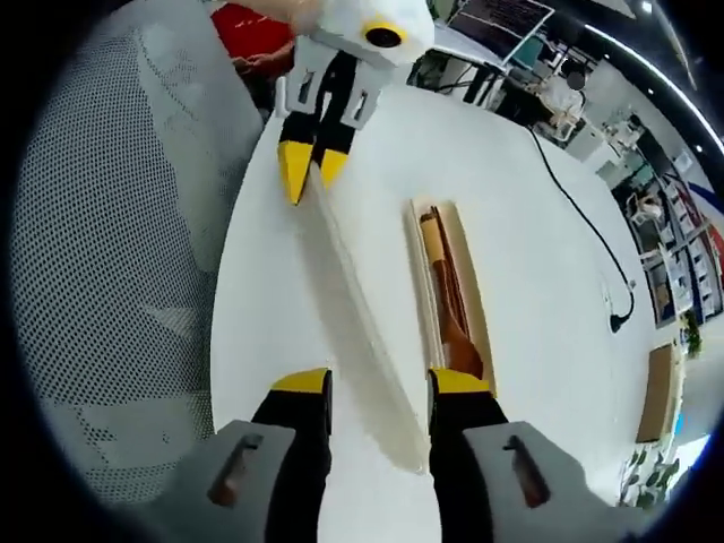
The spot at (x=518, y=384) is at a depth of 19.4 cm.
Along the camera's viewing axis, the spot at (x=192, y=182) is 17.1 cm out.
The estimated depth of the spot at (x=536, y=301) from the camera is 24.1 cm.
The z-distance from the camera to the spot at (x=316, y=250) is 20.8 cm.
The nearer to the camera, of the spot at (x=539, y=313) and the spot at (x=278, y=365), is the spot at (x=278, y=365).
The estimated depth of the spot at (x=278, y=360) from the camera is 16.3 cm.
